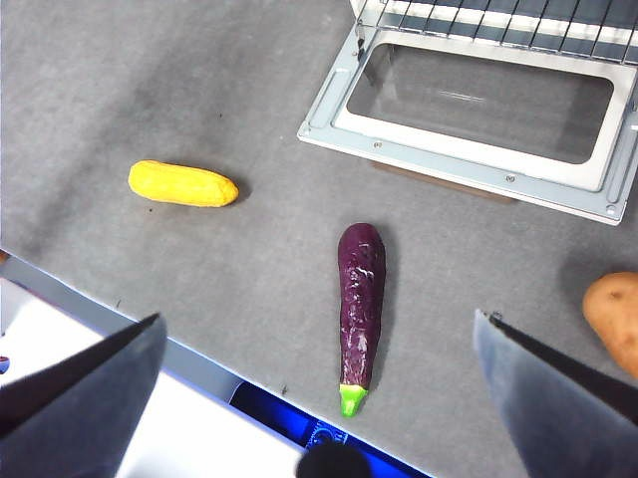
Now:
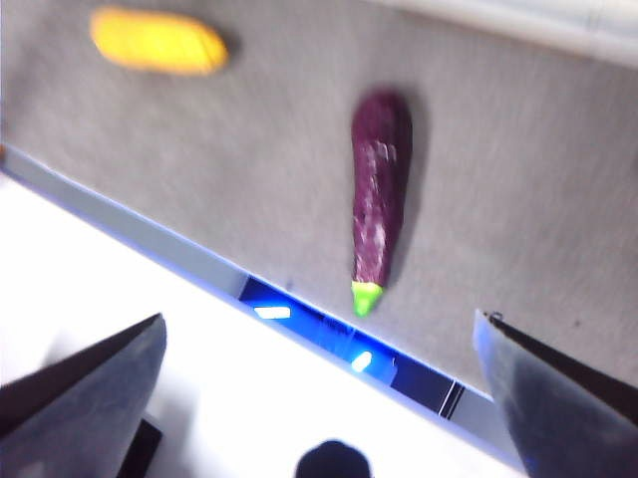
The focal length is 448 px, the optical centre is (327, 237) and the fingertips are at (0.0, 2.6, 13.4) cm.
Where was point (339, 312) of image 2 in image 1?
[328, 415]
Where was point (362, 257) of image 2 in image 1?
[348, 362]
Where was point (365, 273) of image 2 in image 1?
[351, 376]
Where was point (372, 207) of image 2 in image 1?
[356, 320]
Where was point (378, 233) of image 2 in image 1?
[361, 342]
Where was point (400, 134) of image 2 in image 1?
[376, 258]
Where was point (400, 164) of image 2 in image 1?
[377, 284]
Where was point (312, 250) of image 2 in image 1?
[305, 358]
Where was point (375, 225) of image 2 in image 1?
[359, 335]
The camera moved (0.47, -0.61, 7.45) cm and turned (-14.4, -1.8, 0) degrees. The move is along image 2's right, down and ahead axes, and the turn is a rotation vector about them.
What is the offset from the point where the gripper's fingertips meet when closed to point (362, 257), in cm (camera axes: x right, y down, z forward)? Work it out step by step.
Same point in image 1: (348, 362)
Lens distortion: small
Without the rotation = (348, 362) rotated by (14.4, 1.8, 0) degrees = (361, 246)
Parallax in y = 246 - 257 = -11 px
Pixels from centre = 246 - 237 = 9 px
Depth = (focal length * move down - pixels from centre * move ahead) / parallax = (448 * (-0.61) - 9 * 7.45) / (-11) = (-273.28 - 67.05) / (-11) = -340.33 / (-11) = 30.9 cm
Right of the camera = (x - centre x) * depth / focal length = (362 - 327) * 30.9 / 448 = 2.4 cm
Down from the camera = (y - centre y) * depth / focal length = (257 - 237) * 30.9 / 448 = 1.4 cm
From the fingertips = (right, down, depth) - fingertips = (2.4, 1.4, 30.9) - (0.0, 2.6, 13.4) = (2.4, -1.2, 17.5) cm
If I closed now, would that point be between the fingertips? no
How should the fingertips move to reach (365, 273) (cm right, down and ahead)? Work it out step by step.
Same point in image 1: (351, 376)
Lens distortion: small
Without the rotation = (351, 376) rotated by (14.4, 1.8, 0) degrees = (364, 259)
Parallax in y = 259 - 273 = -14 px
Pixels from centre = 259 - 237 = 22 px
Depth = (focal length * move down - pixels from centre * move ahead) / parallax = (448 * (-0.61) - 22 * 7.45) / (-14) = (-273.28 - 163.9) / (-14) = -437.18 / (-14) = 31.2 cm
Right of the camera = (x - centre x) * depth / focal length = (365 - 327) * 31.2 / 448 = 2.6 cm
Down from the camera = (y - centre y) * depth / focal length = (273 - 237) * 31.2 / 448 = 2.5 cm
From the fingertips = (right, down, depth) - fingertips = (2.6, 2.5, 31.2) - (0.0, 2.6, 13.4) = (2.6, -0.1, 17.8) cm
If I closed now, would that point be between the fingertips? no
